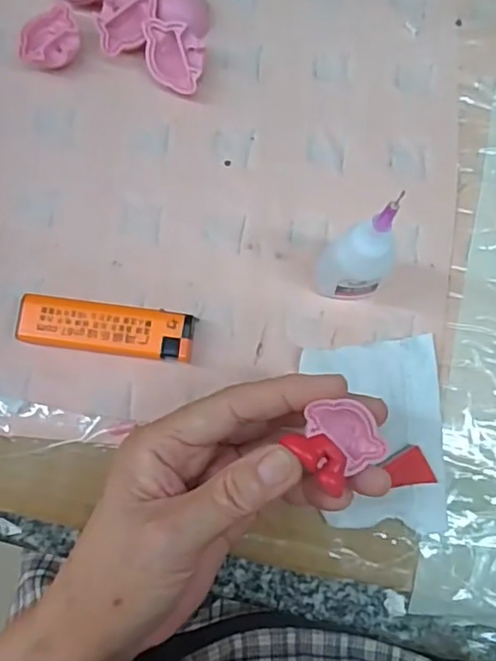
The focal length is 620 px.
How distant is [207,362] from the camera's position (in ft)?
0.974

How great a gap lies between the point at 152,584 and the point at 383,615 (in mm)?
123

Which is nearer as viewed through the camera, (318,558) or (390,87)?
(318,558)

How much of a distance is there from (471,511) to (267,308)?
5.34 inches

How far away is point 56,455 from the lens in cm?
28.9

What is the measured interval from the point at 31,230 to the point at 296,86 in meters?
0.153

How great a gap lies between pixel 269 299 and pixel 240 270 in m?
0.020

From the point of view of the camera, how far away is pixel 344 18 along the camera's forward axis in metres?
0.326

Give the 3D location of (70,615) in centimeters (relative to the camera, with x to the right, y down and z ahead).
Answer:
(-6.7, 10.8, 23.2)

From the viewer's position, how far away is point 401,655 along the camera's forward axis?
1.081ft

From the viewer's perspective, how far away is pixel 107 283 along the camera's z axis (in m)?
0.304

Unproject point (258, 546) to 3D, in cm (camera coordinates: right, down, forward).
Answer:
(0.5, 10.0, 28.1)

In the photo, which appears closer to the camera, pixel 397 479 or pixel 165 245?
pixel 397 479

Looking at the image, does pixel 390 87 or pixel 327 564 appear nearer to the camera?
pixel 327 564

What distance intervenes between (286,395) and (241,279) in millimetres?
85

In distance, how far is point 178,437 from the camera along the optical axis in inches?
9.46

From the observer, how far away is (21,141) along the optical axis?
0.318 metres

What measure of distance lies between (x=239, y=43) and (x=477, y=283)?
17.2 centimetres

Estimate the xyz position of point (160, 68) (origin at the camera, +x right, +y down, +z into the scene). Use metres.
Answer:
(-0.044, -0.131, 0.312)

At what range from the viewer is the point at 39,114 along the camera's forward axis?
321mm

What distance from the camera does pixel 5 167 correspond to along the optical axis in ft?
1.037
